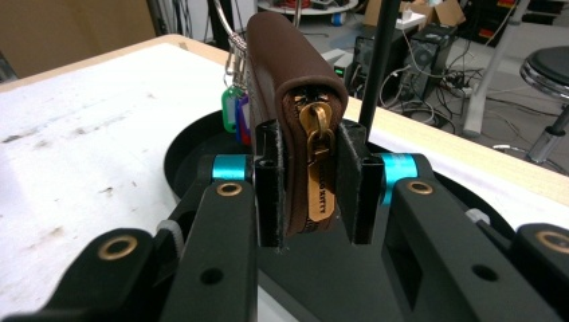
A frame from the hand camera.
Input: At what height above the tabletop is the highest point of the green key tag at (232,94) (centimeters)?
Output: approx. 7cm
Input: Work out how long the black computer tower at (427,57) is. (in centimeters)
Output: approx. 40cm
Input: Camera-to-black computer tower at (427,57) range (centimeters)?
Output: approx. 139cm
